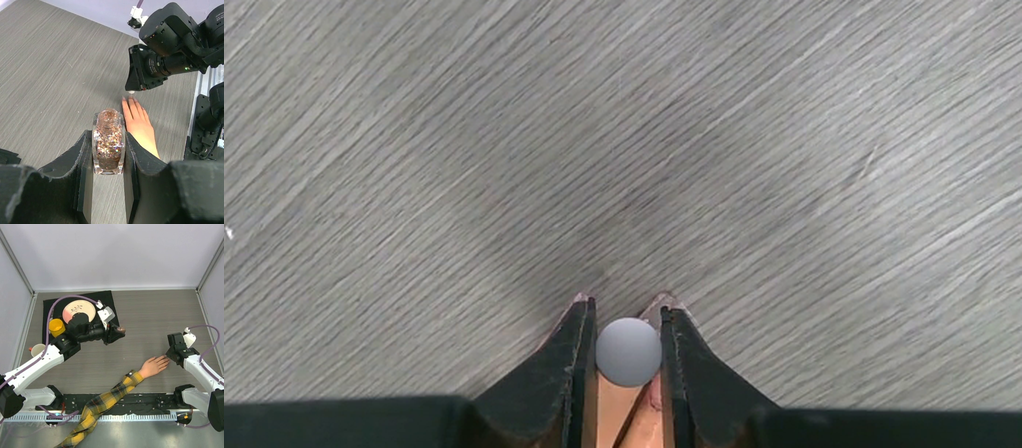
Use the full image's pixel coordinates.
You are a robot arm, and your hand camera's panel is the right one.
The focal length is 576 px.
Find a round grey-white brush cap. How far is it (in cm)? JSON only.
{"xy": [628, 351], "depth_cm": 12.7}
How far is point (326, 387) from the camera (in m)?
0.204
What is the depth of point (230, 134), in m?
0.189
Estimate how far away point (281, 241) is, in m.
0.195
